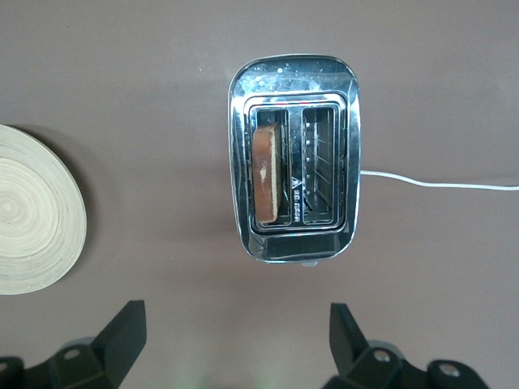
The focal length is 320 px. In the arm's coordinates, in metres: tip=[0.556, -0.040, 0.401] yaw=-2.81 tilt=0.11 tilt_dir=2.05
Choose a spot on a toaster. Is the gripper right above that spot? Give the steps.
Toaster: pixel (293, 158)
Spot straight below the gripper: (247, 204)
Error right in the image ≈ 0.054 m
Error up in the image ≈ 0.055 m
Image right, in the arm's axes = (cos(yaw), sin(yaw)) = (cos(-2.81), sin(-2.81)) = (-0.946, -0.326)
Image up, in the arm's axes = (-sin(yaw), cos(yaw)) = (0.326, -0.946)
Move = error right × image right + error up × image up = 0.054 × (-0.946, -0.326) + 0.055 × (0.326, -0.946) = (-0.033, -0.070) m
Target = tip + move = (0.556, -0.040) + (-0.033, -0.070) = (0.523, -0.110) m
Length of the move = √((-0.033)² + (-0.070)²) = 0.077 m
Lined up (within 0.02 m)? 0.077 ≥ 0.02, so no
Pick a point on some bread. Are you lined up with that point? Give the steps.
Bread: pixel (270, 174)
Spot straight below the gripper: (247, 204)
Error right in the image ≈ 0.025 m
Error up in the image ≈ 0.045 m
Image right, in the arm's axes = (cos(yaw), sin(yaw)) = (cos(-2.81), sin(-2.81)) = (-0.946, -0.326)
Image up, in the arm's axes = (-sin(yaw), cos(yaw)) = (0.326, -0.946)
Move = error right × image right + error up × image up = 0.025 × (-0.946, -0.326) + 0.045 × (0.326, -0.946) = (-0.009, -0.051) m
Target = tip + move = (0.556, -0.040) + (-0.009, -0.051) = (0.547, -0.091) m
Length of the move = √((-0.009)² + (-0.051)²) = 0.052 m
Lined up (within 0.02 m)? 0.052 ≥ 0.02, so no
